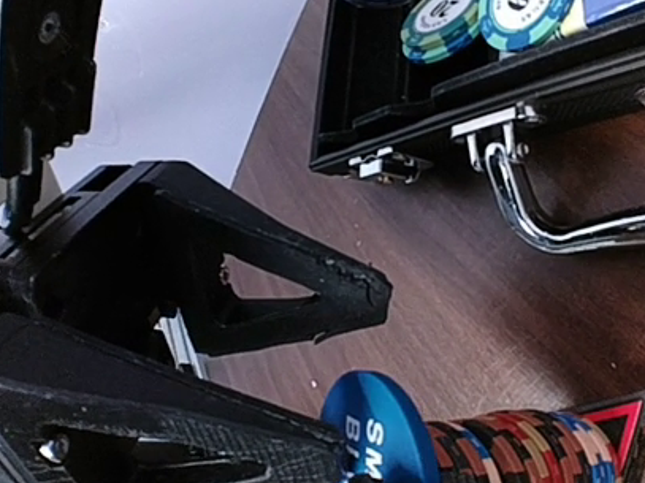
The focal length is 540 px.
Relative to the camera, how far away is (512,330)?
169 mm

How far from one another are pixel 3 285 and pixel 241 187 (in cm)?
28.3

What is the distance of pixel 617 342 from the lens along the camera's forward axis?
135mm

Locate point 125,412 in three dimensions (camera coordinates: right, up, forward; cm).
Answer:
(-3.7, -3.2, 9.4)

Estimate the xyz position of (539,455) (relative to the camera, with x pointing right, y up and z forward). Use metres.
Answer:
(0.048, -0.050, 0.110)

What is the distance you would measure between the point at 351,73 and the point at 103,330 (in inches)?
6.17

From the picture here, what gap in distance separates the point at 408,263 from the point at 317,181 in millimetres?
94

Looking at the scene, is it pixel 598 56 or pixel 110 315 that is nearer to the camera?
pixel 598 56

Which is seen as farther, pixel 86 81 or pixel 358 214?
pixel 358 214

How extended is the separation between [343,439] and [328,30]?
0.645ft

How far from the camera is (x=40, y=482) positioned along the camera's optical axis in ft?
0.341

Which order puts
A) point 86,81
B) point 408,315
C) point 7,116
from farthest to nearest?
point 408,315, point 86,81, point 7,116

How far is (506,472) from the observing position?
0.104m

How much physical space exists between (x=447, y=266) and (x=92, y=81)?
0.459ft

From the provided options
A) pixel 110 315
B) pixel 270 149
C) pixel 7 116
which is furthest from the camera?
pixel 270 149

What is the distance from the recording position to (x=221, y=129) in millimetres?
461

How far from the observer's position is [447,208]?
8.02 inches

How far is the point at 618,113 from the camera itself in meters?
0.136

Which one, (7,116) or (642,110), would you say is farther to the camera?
(642,110)

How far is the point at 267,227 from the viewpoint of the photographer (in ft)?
0.495

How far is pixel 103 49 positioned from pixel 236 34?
11.0cm

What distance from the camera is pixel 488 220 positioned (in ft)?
0.605

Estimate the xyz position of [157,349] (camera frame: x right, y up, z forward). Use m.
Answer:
(-0.054, -0.035, 0.169)
